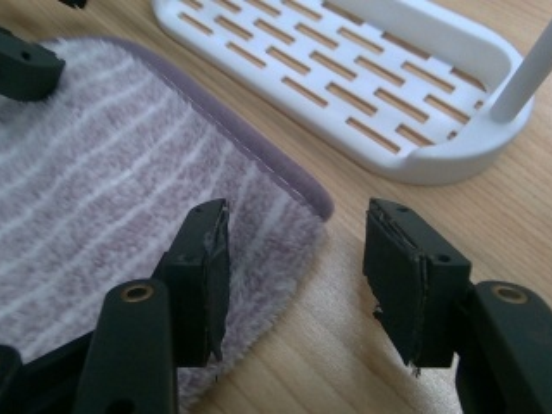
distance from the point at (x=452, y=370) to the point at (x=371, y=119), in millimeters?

~85 mm.

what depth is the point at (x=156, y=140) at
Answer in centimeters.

~12.5 cm.

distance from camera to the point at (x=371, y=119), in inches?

~5.4 in.

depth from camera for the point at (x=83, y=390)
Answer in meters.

~0.046 m.

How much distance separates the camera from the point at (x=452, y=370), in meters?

~0.104 m.

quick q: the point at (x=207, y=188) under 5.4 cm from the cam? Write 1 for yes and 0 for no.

0

